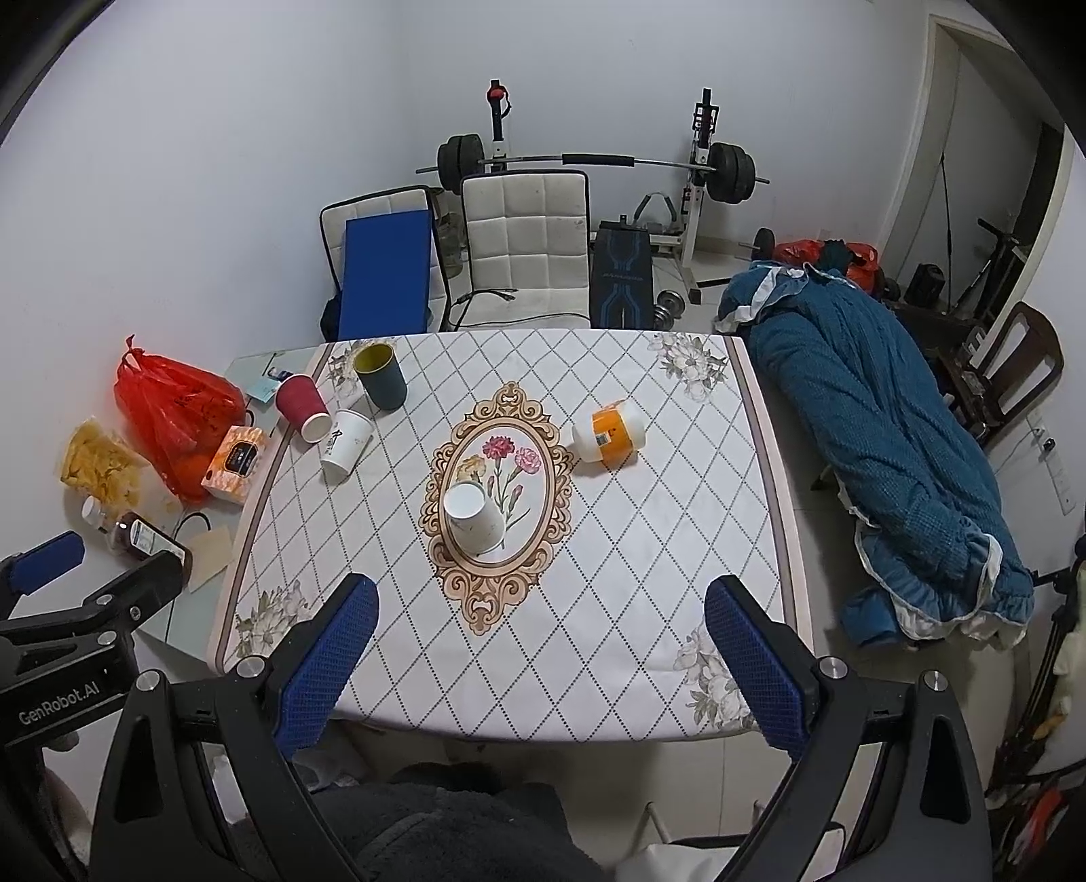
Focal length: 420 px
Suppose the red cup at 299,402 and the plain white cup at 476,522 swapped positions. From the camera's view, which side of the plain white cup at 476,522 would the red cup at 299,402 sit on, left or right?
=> Right.
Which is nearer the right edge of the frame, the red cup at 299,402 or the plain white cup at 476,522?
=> The plain white cup.
